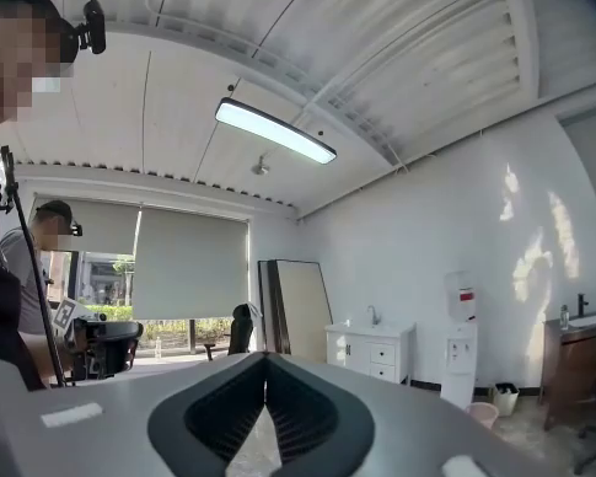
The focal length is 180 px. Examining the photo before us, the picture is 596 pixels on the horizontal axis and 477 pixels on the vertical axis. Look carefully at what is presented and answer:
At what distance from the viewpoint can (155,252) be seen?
217.8 cm

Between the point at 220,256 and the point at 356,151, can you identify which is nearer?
the point at 356,151

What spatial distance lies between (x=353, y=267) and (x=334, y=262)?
0.372 metres

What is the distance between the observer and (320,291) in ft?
10.078

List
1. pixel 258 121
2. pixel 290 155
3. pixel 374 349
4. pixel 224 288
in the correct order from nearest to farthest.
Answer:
pixel 258 121 < pixel 374 349 < pixel 290 155 < pixel 224 288

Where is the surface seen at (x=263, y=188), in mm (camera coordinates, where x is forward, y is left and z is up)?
(3028, 557, 835)

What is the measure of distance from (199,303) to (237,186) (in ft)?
6.324

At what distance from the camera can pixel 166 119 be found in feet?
4.776

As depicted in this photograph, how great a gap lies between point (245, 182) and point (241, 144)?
32.18 inches

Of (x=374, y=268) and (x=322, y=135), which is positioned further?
(x=374, y=268)

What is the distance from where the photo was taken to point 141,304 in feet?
6.119

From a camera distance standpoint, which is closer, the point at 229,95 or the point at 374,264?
the point at 229,95

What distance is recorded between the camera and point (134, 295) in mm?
1833

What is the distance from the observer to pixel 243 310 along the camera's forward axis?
1.945m

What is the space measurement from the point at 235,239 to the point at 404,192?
270.2cm

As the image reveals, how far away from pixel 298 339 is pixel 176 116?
120.74 inches

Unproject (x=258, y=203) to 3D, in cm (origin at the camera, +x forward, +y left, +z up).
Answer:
(327.3, 69.3, 63.8)

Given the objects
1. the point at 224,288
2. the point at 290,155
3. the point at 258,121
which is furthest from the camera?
the point at 224,288

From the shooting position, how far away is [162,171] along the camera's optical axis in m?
2.157

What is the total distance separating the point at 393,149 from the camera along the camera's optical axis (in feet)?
7.554

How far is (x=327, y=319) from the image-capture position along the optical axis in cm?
288.7

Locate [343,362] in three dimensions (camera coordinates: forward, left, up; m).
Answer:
(2.086, -0.631, -1.566)

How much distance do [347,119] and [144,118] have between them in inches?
80.70
